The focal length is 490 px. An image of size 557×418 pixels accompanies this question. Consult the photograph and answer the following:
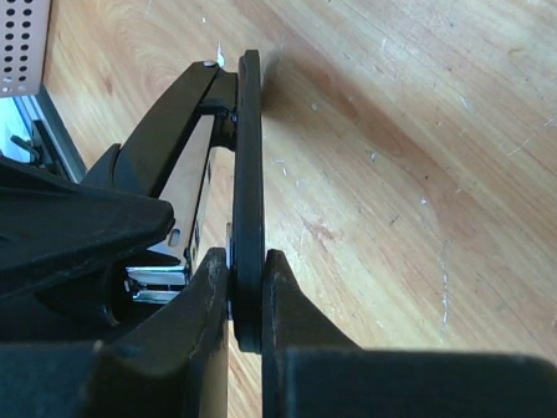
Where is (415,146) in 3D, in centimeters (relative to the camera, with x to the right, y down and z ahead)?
(5.3, -2.4, 18.6)

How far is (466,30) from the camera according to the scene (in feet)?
0.530

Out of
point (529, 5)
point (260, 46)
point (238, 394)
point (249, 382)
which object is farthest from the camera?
point (260, 46)

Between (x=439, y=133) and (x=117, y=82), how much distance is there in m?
0.298

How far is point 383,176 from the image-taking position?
20.1cm

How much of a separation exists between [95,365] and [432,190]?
6.61 inches

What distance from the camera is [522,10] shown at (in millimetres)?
147

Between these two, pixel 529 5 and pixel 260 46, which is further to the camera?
pixel 260 46

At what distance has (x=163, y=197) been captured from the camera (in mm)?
161

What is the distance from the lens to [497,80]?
157 millimetres

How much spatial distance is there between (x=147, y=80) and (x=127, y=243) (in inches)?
9.79

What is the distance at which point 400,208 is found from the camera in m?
0.197

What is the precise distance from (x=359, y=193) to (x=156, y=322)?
0.456ft

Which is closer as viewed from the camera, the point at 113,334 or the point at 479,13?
the point at 113,334

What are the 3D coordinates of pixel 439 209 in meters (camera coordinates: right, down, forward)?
(0.061, 0.000, 0.184)

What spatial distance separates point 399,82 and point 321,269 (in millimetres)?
100

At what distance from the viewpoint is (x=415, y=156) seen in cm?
18.7

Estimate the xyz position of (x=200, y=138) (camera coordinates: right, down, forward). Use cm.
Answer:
(-3.1, -2.8, 19.1)

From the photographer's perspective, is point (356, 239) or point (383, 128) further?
point (356, 239)

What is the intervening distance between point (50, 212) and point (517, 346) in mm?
160

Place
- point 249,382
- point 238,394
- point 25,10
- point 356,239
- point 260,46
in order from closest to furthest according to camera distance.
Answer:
1. point 249,382
2. point 238,394
3. point 356,239
4. point 260,46
5. point 25,10

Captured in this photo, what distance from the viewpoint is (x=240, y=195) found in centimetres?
14.0

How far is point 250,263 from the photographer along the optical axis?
12.5cm
